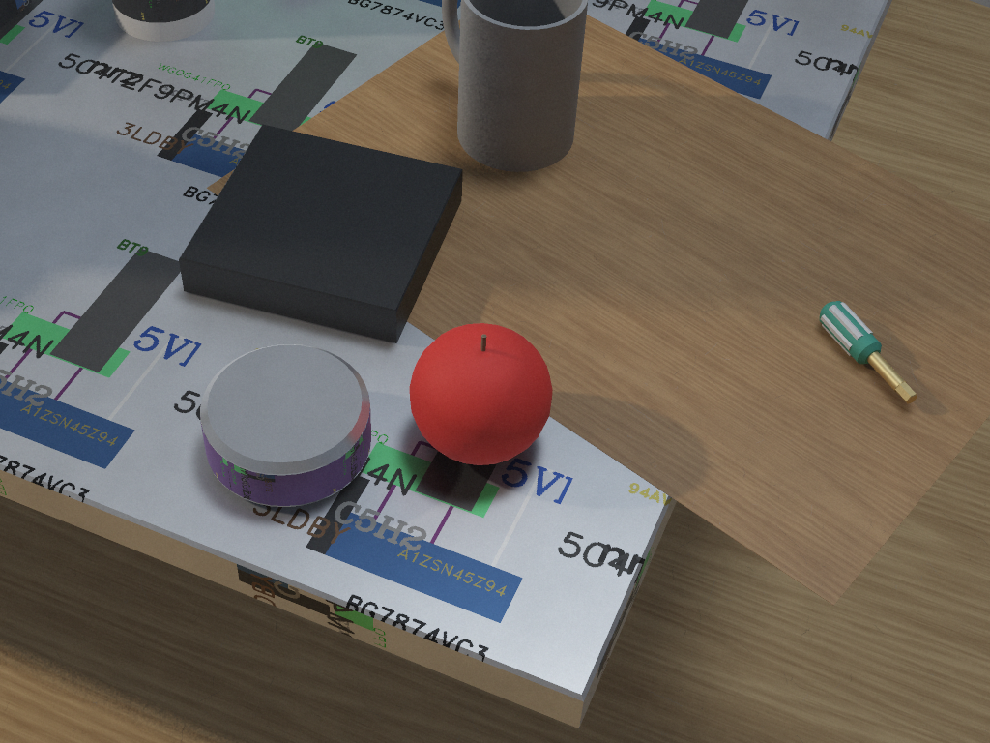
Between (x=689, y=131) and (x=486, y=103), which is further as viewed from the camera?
(x=689, y=131)

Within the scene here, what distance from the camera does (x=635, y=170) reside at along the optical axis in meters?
0.928

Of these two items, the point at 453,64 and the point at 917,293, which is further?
the point at 453,64

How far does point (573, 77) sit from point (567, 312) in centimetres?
14.9

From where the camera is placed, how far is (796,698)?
53.94 inches

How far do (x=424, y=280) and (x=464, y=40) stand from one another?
0.477ft

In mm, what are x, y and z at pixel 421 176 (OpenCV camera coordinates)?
(-43, -114, 876)

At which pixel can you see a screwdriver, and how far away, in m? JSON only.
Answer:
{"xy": [861, 344], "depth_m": 0.818}

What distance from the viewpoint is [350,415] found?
0.745 meters

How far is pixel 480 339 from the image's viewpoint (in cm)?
74.0

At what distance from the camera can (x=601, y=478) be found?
770 millimetres

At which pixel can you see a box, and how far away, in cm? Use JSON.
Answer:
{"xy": [324, 232], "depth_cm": 84.2}

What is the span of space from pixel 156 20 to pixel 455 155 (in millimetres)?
226

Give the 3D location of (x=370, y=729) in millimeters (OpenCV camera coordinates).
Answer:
(-111, 319, 1332)

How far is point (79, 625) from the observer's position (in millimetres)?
1389

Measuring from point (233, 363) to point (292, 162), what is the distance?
167mm

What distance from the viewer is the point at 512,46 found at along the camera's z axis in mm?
853

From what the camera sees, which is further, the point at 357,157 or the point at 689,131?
the point at 689,131

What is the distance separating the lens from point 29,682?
134.9 cm
